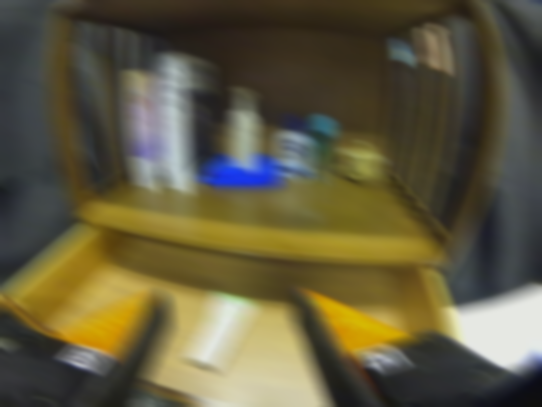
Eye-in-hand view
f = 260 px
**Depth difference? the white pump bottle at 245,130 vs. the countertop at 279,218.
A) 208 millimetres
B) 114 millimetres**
B) 114 millimetres

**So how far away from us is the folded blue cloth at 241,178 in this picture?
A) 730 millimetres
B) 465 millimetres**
B) 465 millimetres

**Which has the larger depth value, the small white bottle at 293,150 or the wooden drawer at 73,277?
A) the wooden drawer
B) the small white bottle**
B) the small white bottle

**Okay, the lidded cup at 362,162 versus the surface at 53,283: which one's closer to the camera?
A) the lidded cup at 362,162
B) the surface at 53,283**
B) the surface at 53,283

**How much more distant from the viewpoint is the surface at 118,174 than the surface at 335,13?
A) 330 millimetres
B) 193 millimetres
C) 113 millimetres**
C) 113 millimetres

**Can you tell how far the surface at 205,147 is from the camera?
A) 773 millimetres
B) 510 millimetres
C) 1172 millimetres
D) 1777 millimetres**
B) 510 millimetres

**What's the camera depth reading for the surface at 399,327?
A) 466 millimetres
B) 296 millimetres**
B) 296 millimetres

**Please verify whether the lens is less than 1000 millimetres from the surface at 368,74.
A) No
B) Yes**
B) Yes

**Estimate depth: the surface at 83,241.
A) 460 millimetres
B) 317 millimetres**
B) 317 millimetres

